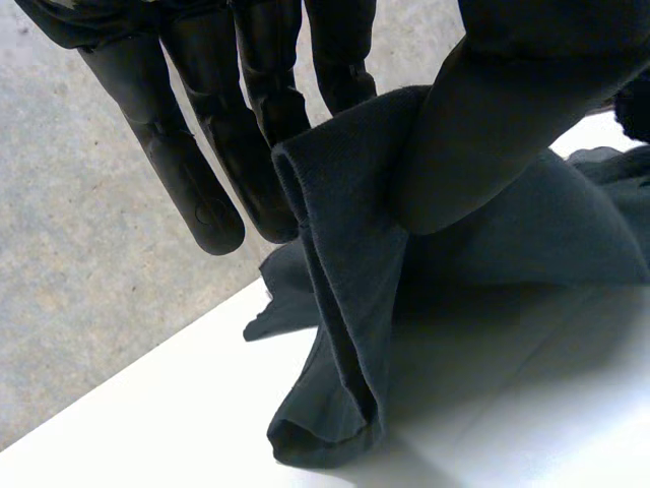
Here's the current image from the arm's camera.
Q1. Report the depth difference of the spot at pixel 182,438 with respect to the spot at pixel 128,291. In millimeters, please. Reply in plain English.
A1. Estimated -292 mm.

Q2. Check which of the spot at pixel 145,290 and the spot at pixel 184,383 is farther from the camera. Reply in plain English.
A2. The more distant is the spot at pixel 145,290.

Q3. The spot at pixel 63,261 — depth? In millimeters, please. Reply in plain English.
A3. Estimated at 587 mm.

